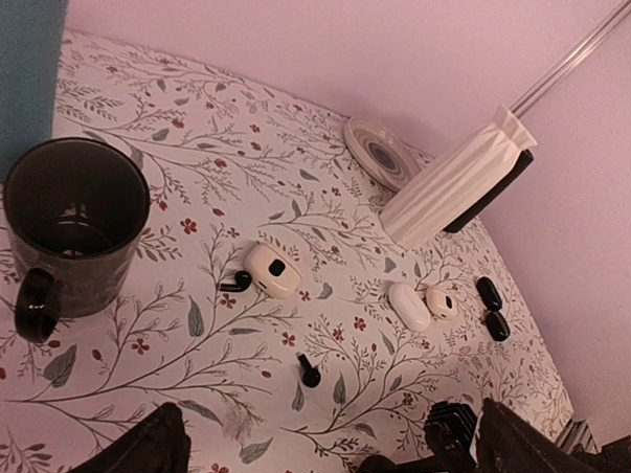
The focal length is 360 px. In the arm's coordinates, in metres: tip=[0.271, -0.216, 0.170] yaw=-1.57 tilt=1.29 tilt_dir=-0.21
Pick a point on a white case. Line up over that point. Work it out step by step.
White case: at (272, 270)
Where the gripper would land: (183, 467)
Error right in the picture: about 0.035 m
Error up in the picture: about 0.171 m
Picture right, in the arm's axes = (cos(yaw), sin(yaw)) = (cos(-1.57), sin(-1.57)) = (0.001, -1.000)
Picture up, in the arm's axes = (-sin(yaw), cos(yaw)) = (1.000, 0.001)
Move = error right * picture right + error up * picture up = 0.035 * (0.001, -1.000) + 0.171 * (1.000, 0.001) = (0.171, -0.035) m
Target = tip + move = (0.271, -0.216) + (0.171, -0.035) = (0.442, -0.251) m
Distance to move = sqrt(0.171^2 + (-0.035)^2) = 0.175 m
Lined up already (within 0.02 m)? 0.175 >= 0.02, so no
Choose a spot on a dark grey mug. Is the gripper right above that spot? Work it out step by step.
Dark grey mug: at (73, 225)
Where the gripper would land: (183, 467)
Error right in the picture: about -0.132 m
Error up in the picture: about 0.136 m
Picture right, in the arm's axes = (cos(yaw), sin(yaw)) = (cos(-1.57), sin(-1.57)) = (0.001, -1.000)
Picture up, in the arm's axes = (-sin(yaw), cos(yaw)) = (1.000, 0.001)
Move = error right * picture right + error up * picture up = -0.132 * (0.001, -1.000) + 0.136 * (1.000, 0.001) = (0.136, 0.132) m
Target = tip + move = (0.271, -0.216) + (0.136, 0.132) = (0.407, -0.084) m
Distance to move = sqrt(0.136^2 + 0.132^2) = 0.190 m
Lined up (within 0.02 m)? 0.190 >= 0.02, so no
